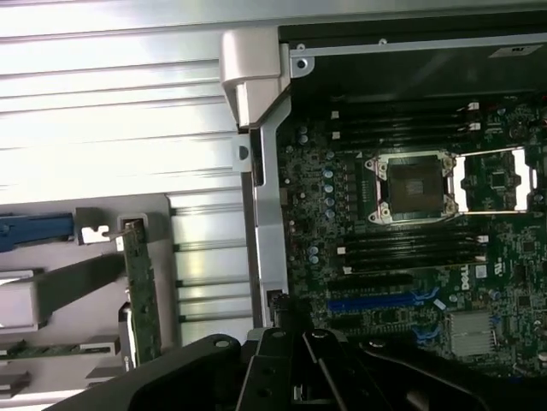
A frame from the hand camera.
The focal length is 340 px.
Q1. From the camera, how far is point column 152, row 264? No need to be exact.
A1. About 37 cm.

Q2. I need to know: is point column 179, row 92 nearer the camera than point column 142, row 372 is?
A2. Nope.

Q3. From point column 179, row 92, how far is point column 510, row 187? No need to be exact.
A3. About 36 cm.

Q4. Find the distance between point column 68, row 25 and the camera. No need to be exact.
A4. About 36 cm.

